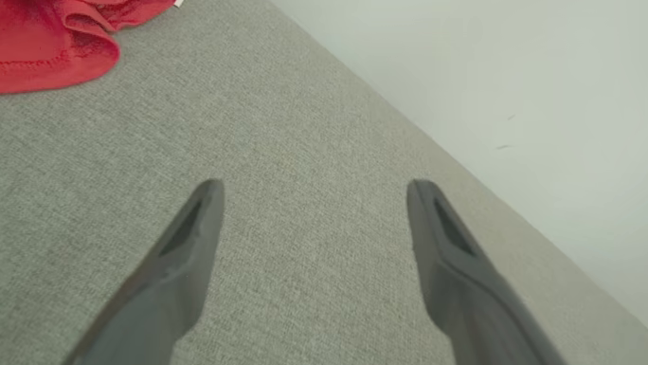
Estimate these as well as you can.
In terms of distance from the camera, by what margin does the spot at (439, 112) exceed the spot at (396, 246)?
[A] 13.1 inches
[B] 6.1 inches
[A]
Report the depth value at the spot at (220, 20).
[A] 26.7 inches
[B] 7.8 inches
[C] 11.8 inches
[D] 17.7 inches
[C]
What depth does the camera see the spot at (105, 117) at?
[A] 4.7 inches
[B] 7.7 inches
[B]
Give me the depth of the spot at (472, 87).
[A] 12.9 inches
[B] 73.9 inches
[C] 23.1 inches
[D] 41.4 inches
[C]
